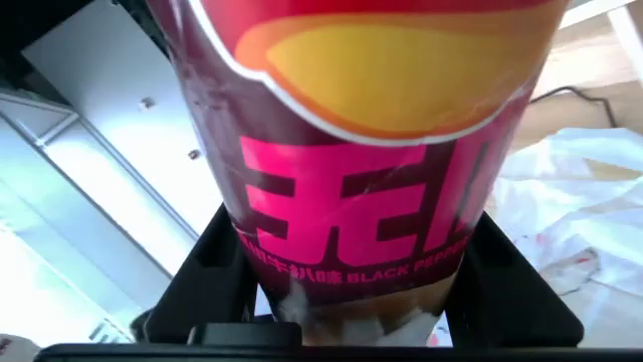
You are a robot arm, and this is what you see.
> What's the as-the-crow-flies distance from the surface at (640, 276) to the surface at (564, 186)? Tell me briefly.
Somewhere around 10.5 cm.
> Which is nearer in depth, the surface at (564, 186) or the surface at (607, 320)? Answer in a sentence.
I'd say the surface at (607, 320).
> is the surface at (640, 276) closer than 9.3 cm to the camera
no
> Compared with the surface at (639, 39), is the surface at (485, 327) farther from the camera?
no
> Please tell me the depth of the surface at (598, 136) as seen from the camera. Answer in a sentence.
I'd estimate 29.8 cm.
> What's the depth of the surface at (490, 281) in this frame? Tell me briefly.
About 7.6 cm from the camera.
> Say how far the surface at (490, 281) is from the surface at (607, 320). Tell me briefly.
Looks like 22.3 cm.
